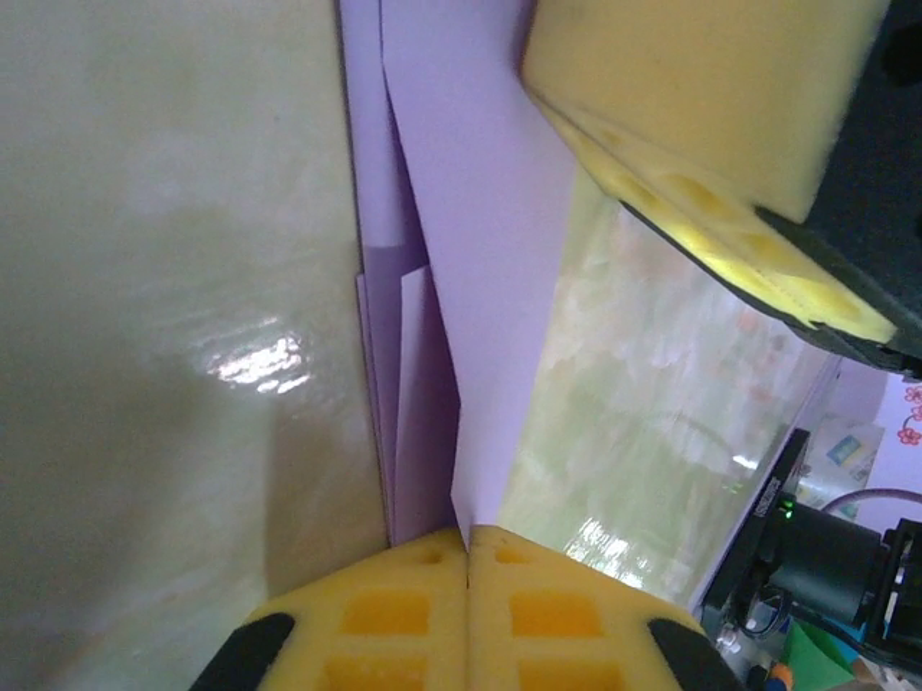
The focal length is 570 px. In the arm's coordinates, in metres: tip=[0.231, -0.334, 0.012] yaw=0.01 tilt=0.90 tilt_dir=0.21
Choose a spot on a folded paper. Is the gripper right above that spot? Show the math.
Folded paper: pixel (448, 259)
Spot straight below the gripper: (467, 521)
Error right in the picture ≈ -0.005 m
Error up in the picture ≈ 0.045 m
Picture right, in the arm's axes = (cos(yaw), sin(yaw)) = (cos(0.01), sin(0.01)) = (1.000, 0.010)
Picture up, in the arm's axes = (-sin(yaw), cos(yaw)) = (-0.010, 1.000)
Move = error right × picture right + error up × picture up = -0.005 × (1.000, 0.010) + 0.045 × (-0.010, 1.000) = (-0.005, 0.045) m
Goal = tip + move = (0.231, -0.334) + (-0.005, 0.045) = (0.226, -0.289) m
Length of the move = √((-0.005)² + 0.045²) = 0.045 m
Lined up (within 0.02 m)? 0.045 ≥ 0.02, so no
